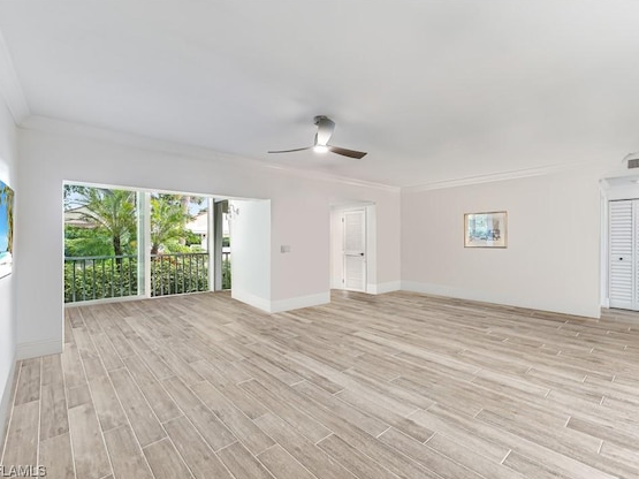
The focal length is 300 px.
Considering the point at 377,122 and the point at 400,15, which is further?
the point at 377,122

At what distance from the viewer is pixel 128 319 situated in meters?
5.21

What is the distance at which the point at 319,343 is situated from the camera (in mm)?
3910

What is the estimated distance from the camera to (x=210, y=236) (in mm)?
7891

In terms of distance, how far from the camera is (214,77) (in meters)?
2.52

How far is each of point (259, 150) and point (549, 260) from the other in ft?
17.8

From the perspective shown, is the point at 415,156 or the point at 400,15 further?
the point at 415,156

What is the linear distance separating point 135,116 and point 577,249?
6.77m

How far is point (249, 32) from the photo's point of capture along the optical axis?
1949 mm

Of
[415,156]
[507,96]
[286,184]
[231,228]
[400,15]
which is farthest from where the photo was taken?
[231,228]

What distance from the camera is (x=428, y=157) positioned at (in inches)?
187

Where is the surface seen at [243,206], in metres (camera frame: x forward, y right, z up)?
(6.34, -1.54, 0.68)

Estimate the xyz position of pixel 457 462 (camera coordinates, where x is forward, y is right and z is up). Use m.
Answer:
(1.82, 0.85, -1.36)

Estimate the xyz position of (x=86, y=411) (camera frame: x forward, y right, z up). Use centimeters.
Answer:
(249, -181, -135)

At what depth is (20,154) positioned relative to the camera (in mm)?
3495

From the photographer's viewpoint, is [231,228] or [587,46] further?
[231,228]

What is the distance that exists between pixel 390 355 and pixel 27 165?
4.59 meters

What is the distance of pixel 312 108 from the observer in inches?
120

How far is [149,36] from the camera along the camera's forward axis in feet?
6.63

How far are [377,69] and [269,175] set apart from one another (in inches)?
134

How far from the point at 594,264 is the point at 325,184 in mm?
4908

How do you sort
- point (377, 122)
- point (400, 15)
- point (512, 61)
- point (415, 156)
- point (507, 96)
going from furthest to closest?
point (415, 156) → point (377, 122) → point (507, 96) → point (512, 61) → point (400, 15)

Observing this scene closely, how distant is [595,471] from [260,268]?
4977 mm
